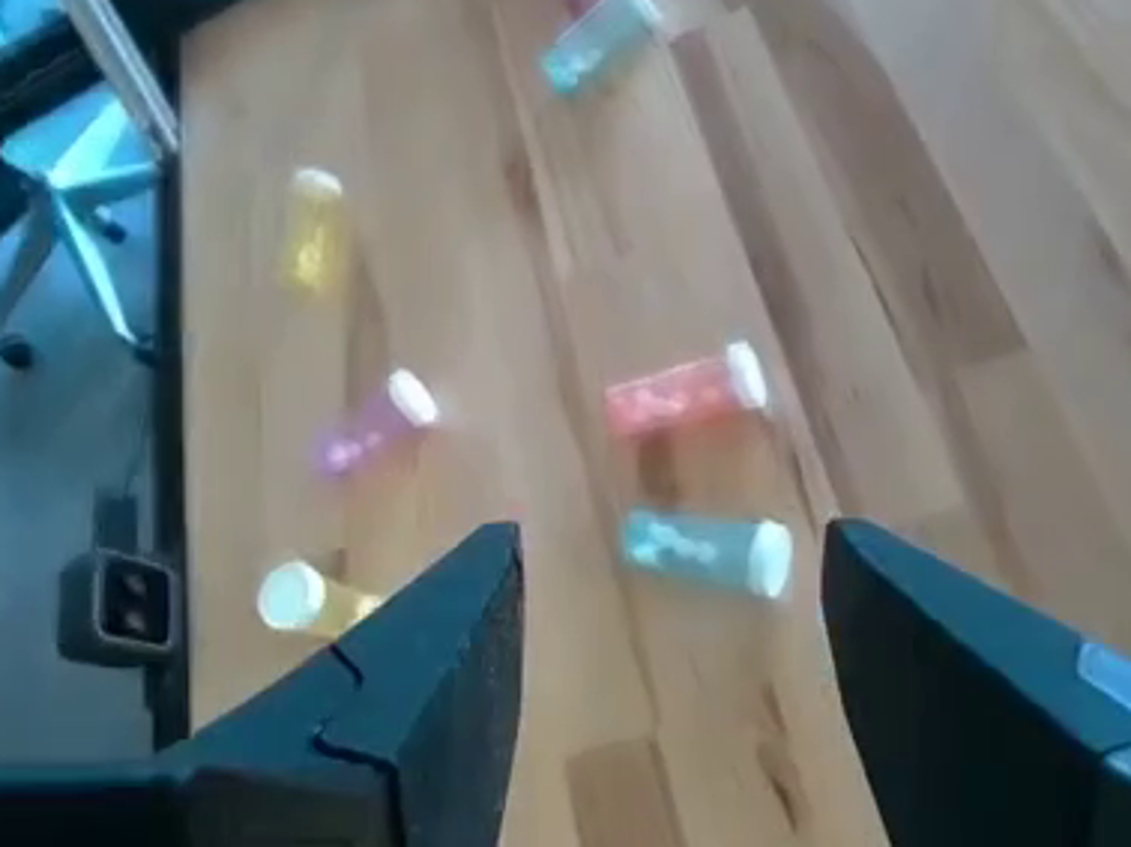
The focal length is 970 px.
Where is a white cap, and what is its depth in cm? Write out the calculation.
Pixel: (773, 546)
Edges: (770, 522), (770, 597)
Apparent size = 597 - 522 = 75 px
Actual size: about 2.8 cm
Distance = focal length * actual size / apparent size = 970 * 2.8 / 75 = 36.2 cm
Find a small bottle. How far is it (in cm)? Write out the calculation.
Pixel: (713, 387)
Edges: (607, 407), (762, 372)
Apparent size = sqrt((762 - 607)^2 + (407 - 372)^2) = 159 px
Actual size: about 7.0 cm
Distance = focal length * actual size / apparent size = 970 * 7.0 / 159 = 42.7 cm
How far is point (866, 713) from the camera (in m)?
0.09
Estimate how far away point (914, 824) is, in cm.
8.5
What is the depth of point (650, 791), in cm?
35.7
